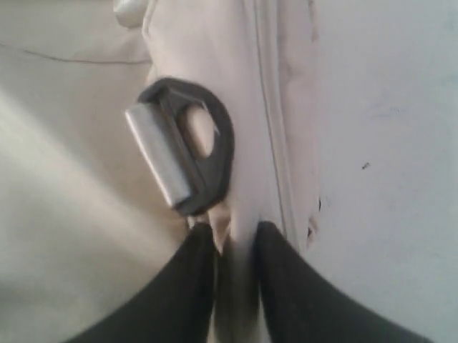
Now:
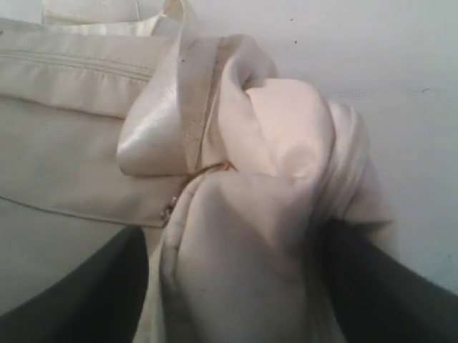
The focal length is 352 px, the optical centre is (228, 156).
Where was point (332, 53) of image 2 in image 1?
out of view
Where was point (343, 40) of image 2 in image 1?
out of view
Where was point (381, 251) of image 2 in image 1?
on the gripper
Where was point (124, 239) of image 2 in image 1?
on the gripper
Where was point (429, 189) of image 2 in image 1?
[366, 45]
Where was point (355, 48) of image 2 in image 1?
out of view
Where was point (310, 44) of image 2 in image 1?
out of view
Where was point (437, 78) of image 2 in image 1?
out of view
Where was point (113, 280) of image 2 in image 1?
on the gripper
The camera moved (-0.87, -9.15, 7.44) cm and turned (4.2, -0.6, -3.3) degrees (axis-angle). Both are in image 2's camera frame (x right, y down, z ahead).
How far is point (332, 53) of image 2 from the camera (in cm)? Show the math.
Same point in image 1: out of view, so can't triangulate
Depth by eye ≈ 29.1 cm
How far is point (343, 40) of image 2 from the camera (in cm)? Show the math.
Same point in image 1: out of view, so can't triangulate
Depth by eye ≈ 29.3 cm
